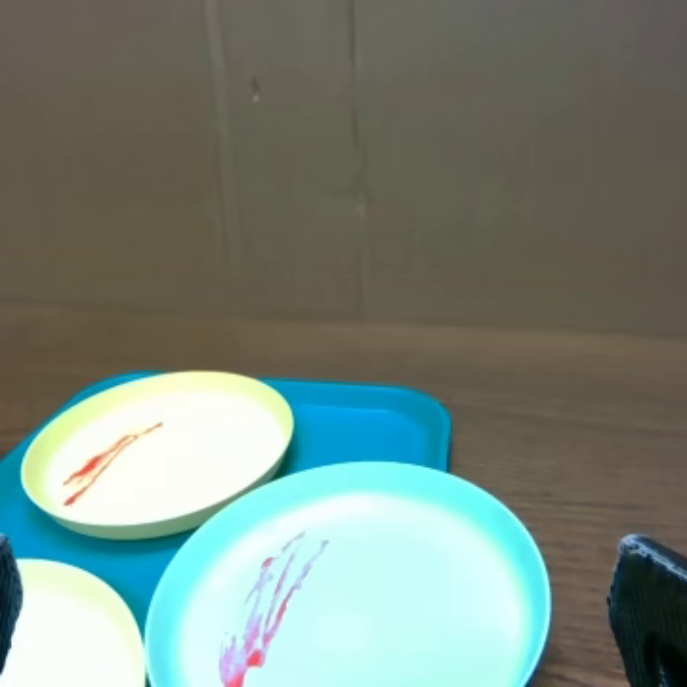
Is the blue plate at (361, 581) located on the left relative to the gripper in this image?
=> No
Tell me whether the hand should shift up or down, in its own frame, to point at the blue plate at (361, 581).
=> Down
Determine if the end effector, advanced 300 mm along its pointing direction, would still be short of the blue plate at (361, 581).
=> No
